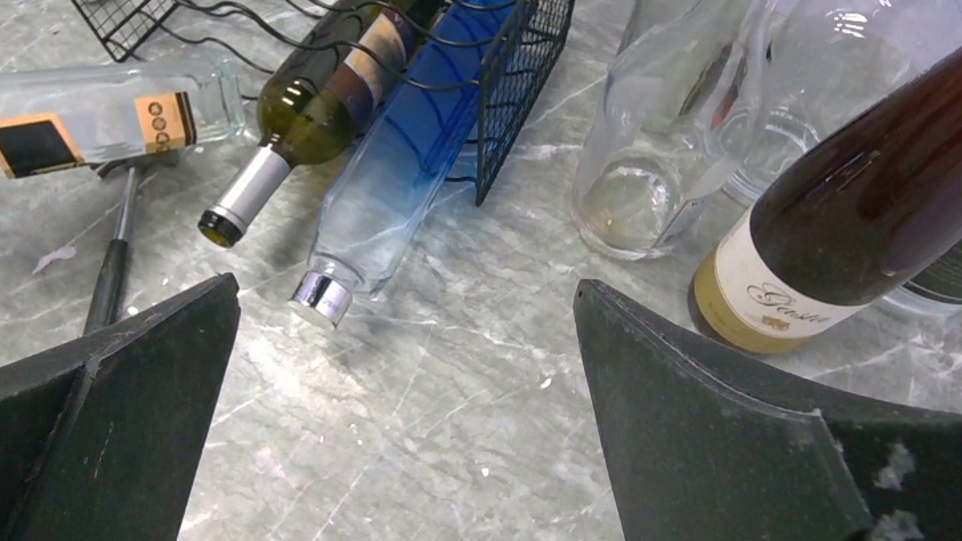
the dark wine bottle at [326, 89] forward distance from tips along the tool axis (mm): 250
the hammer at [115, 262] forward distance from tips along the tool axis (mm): 162
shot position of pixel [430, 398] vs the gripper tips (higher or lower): lower
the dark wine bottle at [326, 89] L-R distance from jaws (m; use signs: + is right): -0.065
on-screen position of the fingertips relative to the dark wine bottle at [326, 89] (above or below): below
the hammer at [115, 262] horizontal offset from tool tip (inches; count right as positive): -8.7
